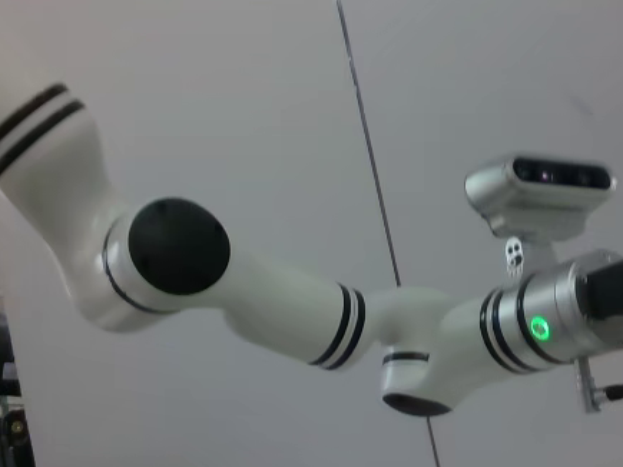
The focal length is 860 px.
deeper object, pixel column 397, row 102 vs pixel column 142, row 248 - pixel column 397, row 102
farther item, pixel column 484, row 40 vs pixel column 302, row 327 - pixel column 484, row 40
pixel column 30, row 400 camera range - 0.908 m
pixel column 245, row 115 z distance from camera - 0.930 m
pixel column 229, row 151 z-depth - 0.927 m
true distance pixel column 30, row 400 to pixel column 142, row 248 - 0.498 m
